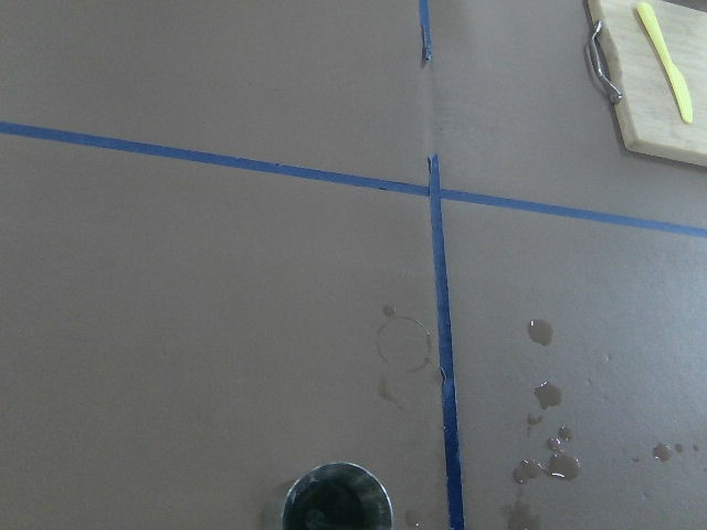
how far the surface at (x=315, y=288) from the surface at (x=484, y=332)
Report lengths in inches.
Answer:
The segment joining the surface at (x=315, y=288) and the surface at (x=484, y=332) has a length of 5.3 in.
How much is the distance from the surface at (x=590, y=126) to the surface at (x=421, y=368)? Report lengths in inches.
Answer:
The vector from the surface at (x=590, y=126) to the surface at (x=421, y=368) has a length of 12.9 in.
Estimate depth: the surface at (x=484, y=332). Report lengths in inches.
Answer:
The depth of the surface at (x=484, y=332) is 15.7 in.
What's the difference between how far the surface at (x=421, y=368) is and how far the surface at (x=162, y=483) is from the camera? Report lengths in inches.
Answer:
Measured from the camera, the surface at (x=421, y=368) sits behind the surface at (x=162, y=483) by 2.7 in.
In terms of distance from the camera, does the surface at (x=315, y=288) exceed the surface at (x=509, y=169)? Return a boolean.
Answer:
False
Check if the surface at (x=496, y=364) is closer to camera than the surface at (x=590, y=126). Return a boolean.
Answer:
True
